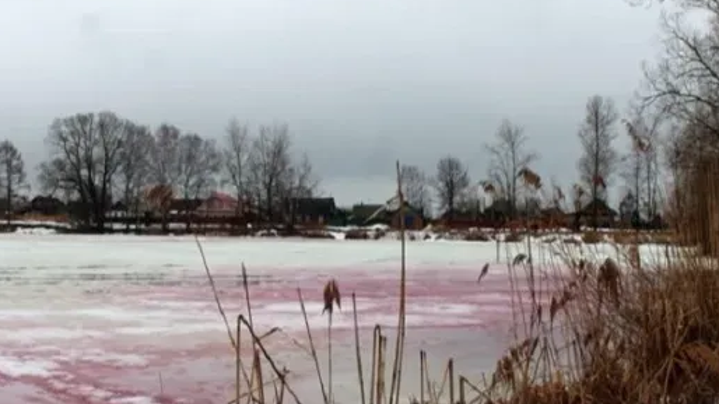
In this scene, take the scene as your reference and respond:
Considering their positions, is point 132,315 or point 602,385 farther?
point 132,315

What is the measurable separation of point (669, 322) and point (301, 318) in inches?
180

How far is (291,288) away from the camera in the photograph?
11.0 m

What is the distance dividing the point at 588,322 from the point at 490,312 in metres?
4.48

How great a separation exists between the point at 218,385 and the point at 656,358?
250 centimetres

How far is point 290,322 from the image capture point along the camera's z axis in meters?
7.68

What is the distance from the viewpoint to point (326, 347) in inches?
246

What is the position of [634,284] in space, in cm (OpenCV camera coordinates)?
(163, 49, 492)

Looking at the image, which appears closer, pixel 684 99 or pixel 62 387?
pixel 62 387

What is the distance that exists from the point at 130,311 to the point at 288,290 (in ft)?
8.82

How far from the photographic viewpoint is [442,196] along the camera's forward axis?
193 feet

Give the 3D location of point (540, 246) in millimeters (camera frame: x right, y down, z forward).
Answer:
(998, 249, 4565)

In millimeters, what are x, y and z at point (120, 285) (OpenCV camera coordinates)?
(-3351, 1180, 11483)

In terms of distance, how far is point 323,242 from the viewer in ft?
107

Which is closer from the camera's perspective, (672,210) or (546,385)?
(546,385)

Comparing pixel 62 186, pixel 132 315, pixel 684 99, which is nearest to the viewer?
pixel 132 315

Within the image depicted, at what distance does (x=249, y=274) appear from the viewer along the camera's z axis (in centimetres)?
1377

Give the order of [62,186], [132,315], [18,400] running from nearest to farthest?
[18,400] < [132,315] < [62,186]

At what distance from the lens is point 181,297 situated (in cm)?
1003

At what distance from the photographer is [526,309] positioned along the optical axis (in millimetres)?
7735

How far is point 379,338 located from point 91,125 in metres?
68.8

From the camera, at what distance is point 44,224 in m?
57.2

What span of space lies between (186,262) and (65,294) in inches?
281
